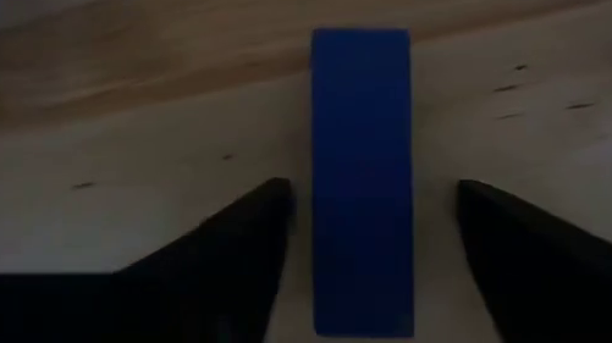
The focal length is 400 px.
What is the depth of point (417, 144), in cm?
10.9
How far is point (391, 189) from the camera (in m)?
0.089
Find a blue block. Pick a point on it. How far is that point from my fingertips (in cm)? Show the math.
Where the fingertips would meet: pixel (375, 196), depth ≈ 11.0 cm
Blue block: pixel (360, 178), depth ≈ 8.9 cm
Forward = object depth - fingertip depth = 8.9 - 11.0 = -2.1 cm
Right of the fingertips ≈ -0.5 cm
Down from the fingertips ≈ -0.7 cm
Distance = √(forward² + right² + down²) = √((-2.1)² + (-0.5)² + (-0.7)²) = 2.3 cm
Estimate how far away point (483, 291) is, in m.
0.091
